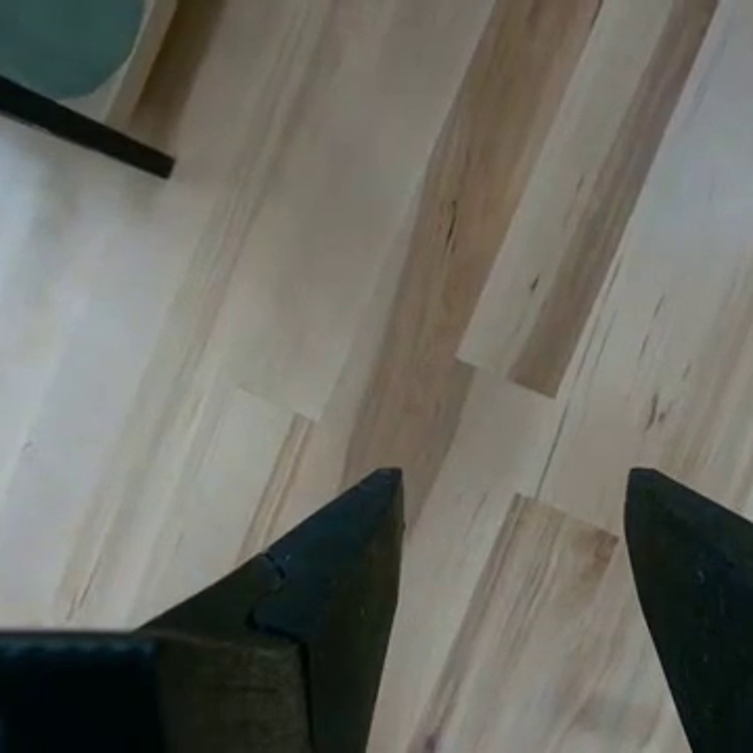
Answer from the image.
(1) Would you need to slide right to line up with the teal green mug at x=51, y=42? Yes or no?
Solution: no
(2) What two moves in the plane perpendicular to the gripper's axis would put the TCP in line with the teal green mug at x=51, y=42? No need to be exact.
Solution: 16 cm left and 9 cm up
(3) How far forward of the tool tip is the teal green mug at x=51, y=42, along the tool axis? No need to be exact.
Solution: 17 cm
